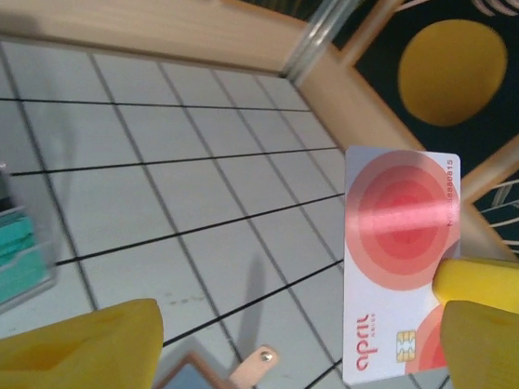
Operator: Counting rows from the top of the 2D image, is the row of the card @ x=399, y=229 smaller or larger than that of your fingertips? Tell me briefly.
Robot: The row number is smaller for the card @ x=399, y=229.
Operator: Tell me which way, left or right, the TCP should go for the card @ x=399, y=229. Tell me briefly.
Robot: Right, that's it.
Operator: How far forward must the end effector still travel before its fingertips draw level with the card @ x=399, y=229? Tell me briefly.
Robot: Roughly 4.9 cm.
